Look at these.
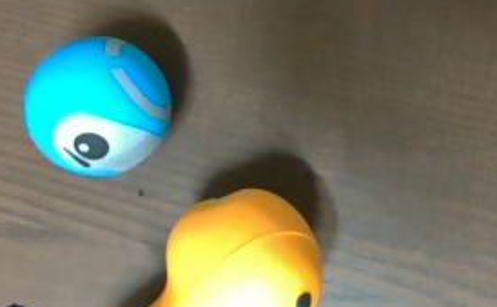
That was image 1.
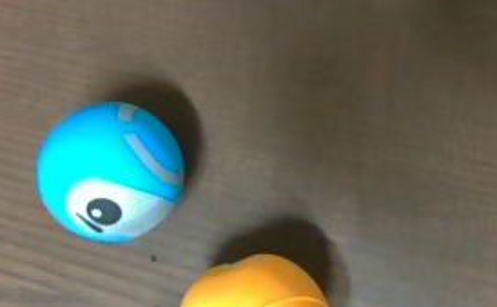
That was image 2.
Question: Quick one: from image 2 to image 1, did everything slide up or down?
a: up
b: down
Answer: a

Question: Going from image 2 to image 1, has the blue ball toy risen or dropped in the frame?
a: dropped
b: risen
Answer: b

